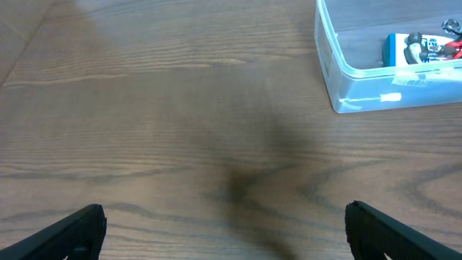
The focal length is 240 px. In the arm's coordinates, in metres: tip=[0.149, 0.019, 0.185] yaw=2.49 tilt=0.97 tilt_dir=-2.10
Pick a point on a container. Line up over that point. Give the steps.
Container: at (368, 87)
Spot straight below the gripper: (260, 241)
Error right in the picture ≈ 0.128 m
Error up in the picture ≈ 0.145 m
Picture right, in the arm's axes = (cos(yaw), sin(yaw)) = (cos(2.49), sin(2.49)) = (-0.795, 0.606)
Picture up, in the arm's axes = (-sin(yaw), cos(yaw)) = (-0.606, -0.795)
Move = error right × picture right + error up × picture up = 0.128 × (-0.795, 0.606) + 0.145 × (-0.606, -0.795) = (-0.190, -0.038) m
Target = tip + move = (0.149, 0.019) + (-0.190, -0.038) = (-0.041, -0.019) m
Length of the move = √((-0.190)² + (-0.038)²) = 0.194 m
Lined up already (within 0.02 m)? 0.194 ≥ 0.02, so no
